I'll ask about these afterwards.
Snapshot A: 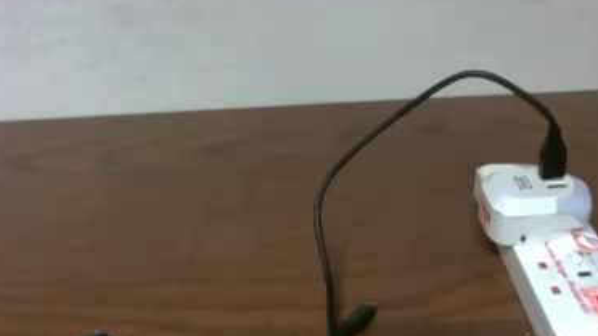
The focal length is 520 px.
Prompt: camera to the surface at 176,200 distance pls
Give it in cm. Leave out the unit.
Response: 47.2

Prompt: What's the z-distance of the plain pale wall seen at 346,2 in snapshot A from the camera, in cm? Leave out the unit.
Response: 56.2

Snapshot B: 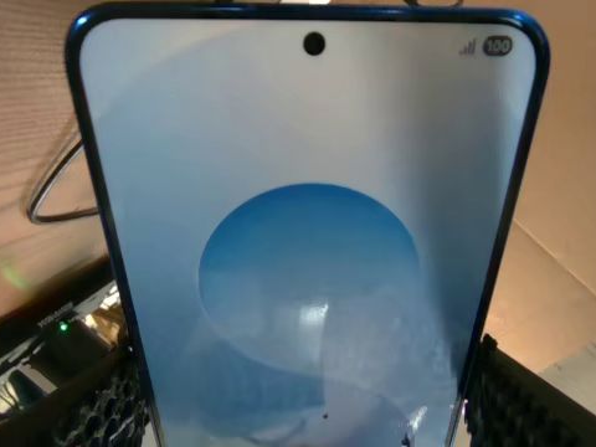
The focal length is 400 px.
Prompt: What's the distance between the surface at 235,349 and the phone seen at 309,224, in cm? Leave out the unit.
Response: 3.3

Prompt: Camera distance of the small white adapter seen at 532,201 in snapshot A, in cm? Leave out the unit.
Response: 31.4

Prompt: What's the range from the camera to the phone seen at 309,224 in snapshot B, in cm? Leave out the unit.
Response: 7.6

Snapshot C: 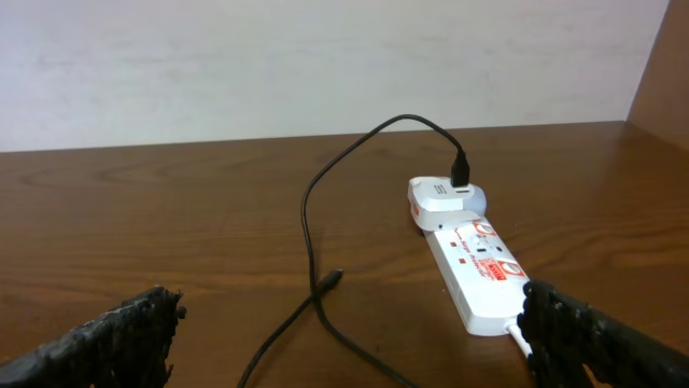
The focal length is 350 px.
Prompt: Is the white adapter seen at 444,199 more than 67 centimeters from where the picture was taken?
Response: no

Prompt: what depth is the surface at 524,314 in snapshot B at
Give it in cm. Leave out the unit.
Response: 81.0

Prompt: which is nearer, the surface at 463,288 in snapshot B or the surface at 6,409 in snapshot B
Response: surface at 463,288 in snapshot B

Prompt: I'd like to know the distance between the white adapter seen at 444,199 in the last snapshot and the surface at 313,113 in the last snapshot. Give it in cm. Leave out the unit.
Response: 32.9

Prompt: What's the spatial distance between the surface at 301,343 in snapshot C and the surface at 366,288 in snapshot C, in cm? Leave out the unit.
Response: 7.7

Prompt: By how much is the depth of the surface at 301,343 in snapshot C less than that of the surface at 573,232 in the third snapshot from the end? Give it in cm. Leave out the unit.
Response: 4.9

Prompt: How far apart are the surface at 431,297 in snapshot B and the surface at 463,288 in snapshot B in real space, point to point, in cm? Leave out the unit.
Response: 0.7

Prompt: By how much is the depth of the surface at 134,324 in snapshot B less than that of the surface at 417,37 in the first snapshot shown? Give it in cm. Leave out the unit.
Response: 48.9

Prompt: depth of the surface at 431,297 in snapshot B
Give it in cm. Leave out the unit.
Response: 8.2

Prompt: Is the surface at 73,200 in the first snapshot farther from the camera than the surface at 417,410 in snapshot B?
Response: yes

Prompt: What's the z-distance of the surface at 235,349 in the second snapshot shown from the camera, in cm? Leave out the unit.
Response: 8.7

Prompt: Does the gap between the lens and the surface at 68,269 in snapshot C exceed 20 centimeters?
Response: yes

